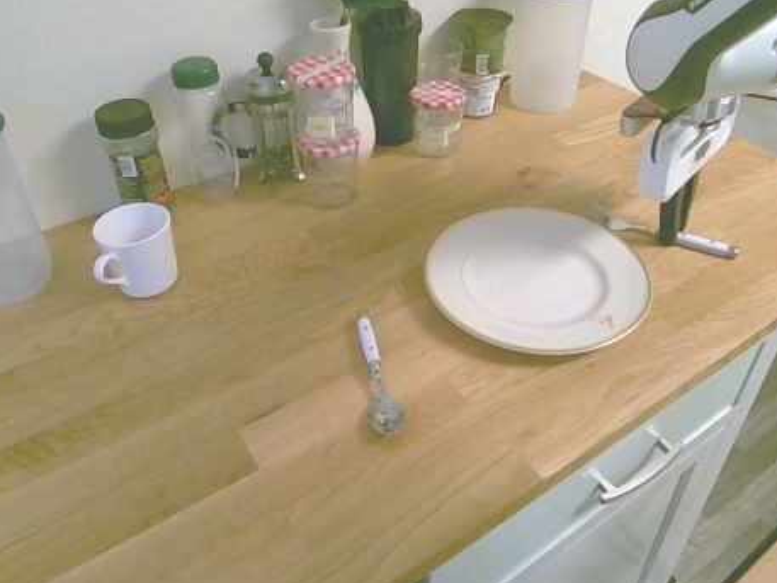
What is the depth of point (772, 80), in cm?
61.8
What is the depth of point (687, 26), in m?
0.568
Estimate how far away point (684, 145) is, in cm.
73.0
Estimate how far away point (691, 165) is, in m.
0.767
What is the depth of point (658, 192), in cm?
73.2
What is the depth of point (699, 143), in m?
0.767
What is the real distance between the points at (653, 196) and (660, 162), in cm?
4.0
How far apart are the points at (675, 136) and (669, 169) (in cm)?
3.4
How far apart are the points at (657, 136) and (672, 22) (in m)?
0.149
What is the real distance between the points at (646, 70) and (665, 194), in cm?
17.2
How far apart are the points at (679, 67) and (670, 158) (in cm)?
15.0
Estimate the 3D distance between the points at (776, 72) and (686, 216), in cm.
26.6
